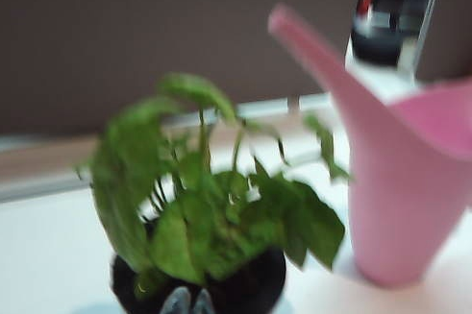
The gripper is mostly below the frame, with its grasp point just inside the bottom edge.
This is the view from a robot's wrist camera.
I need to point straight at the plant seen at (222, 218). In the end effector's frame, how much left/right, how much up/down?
1 millimetre to the right; 93 millimetres down
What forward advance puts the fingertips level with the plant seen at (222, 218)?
Approximately 140 millimetres
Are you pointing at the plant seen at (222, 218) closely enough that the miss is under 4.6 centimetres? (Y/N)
N
